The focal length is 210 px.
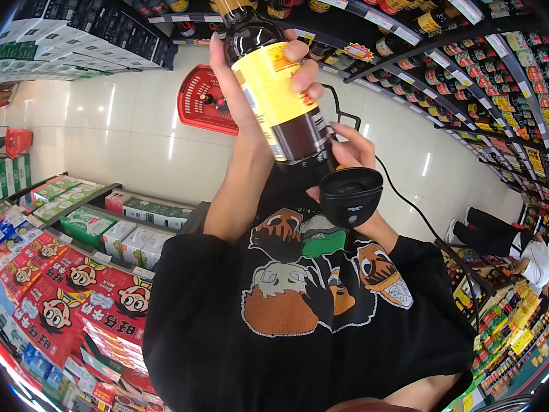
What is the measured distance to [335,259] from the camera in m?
0.262

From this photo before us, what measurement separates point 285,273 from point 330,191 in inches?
4.80

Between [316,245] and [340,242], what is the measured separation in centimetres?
3.6

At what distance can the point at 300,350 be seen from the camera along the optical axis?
0.531 ft

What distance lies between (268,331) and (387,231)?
10.70 inches

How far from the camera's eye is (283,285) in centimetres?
24.1

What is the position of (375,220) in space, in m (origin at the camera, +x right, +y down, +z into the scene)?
(0.173, 0.026, 0.334)

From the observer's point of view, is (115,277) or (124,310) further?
(115,277)

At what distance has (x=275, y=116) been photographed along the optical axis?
18.4 centimetres

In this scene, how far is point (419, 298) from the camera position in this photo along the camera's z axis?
0.217 m

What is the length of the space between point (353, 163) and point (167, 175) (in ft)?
5.157

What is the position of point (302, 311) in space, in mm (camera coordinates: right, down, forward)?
(30, 113, 205)

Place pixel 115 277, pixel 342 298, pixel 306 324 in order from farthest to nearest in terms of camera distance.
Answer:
pixel 115 277 > pixel 342 298 > pixel 306 324

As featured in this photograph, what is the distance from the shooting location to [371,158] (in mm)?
229

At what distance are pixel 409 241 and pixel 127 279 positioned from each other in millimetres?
836

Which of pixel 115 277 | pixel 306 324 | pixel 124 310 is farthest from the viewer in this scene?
pixel 115 277

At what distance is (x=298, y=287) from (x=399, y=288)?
0.436ft

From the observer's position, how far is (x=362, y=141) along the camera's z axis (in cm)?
22.0

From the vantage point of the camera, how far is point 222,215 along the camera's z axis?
320mm

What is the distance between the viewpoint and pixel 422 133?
119.6cm

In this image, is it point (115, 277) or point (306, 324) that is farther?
point (115, 277)

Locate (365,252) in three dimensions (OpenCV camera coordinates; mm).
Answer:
(132, 68, 283)
